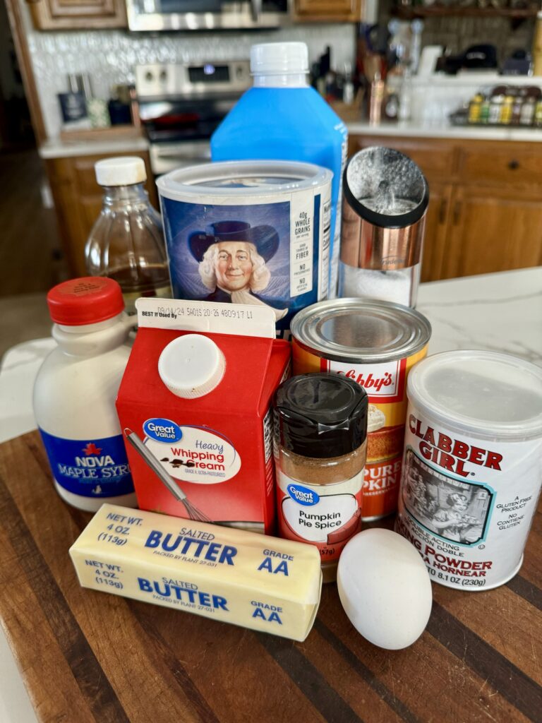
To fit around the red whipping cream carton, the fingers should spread 0.081 m.
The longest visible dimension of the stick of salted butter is 0.129 m.
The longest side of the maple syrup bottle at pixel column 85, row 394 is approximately 0.132 m.
